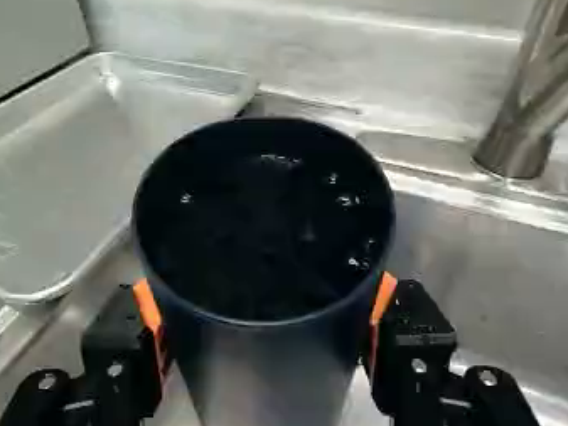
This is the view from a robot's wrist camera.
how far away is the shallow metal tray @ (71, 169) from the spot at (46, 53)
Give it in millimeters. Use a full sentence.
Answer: Going straight from the spot at (46, 53) to the shallow metal tray @ (71, 169) covers 170 millimeters.
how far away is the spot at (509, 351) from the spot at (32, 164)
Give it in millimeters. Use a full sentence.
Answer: Going straight from the spot at (32, 164) to the spot at (509, 351) covers 497 millimeters.
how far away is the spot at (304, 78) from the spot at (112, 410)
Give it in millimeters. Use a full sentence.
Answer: Going straight from the spot at (112, 410) to the spot at (304, 78) covers 407 millimeters.
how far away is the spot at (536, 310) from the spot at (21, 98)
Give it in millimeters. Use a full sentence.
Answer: Going straight from the spot at (21, 98) to the spot at (536, 310) covers 552 millimeters.
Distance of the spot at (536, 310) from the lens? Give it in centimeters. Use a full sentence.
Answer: Along the camera's viewing axis, the spot at (536, 310) is 37.8 centimeters out.
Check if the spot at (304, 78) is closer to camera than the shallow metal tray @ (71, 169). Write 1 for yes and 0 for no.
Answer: 0
